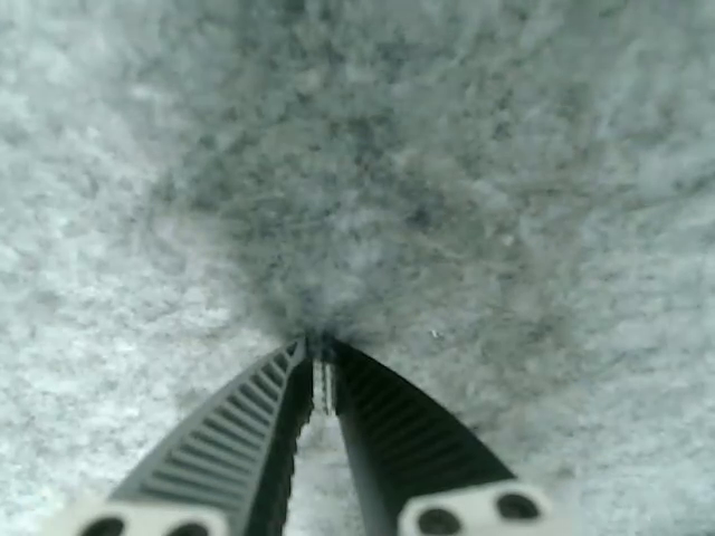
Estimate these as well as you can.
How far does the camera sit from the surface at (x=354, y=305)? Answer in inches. 4.7 in.
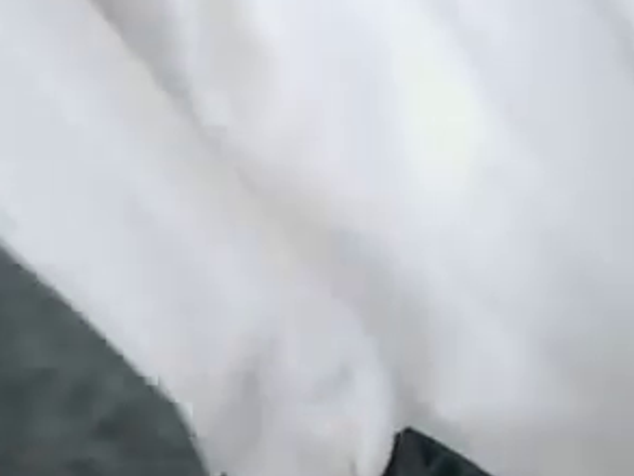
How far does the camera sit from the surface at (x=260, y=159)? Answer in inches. 5.2 in.
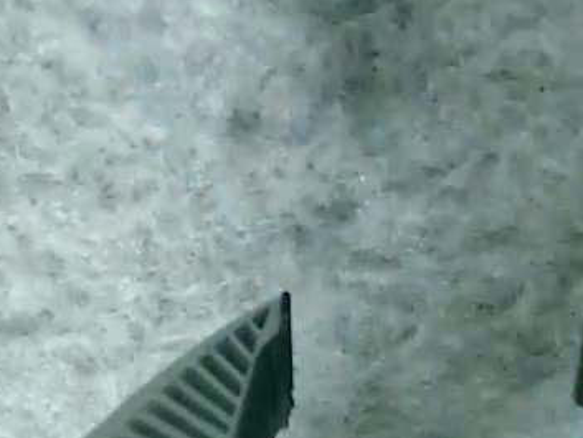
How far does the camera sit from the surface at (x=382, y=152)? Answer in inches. 5.5 in.
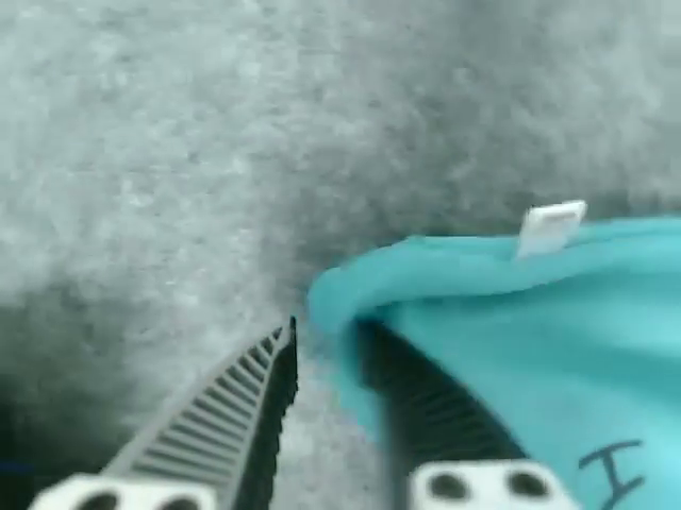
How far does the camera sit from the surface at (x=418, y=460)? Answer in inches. 3.3 in.
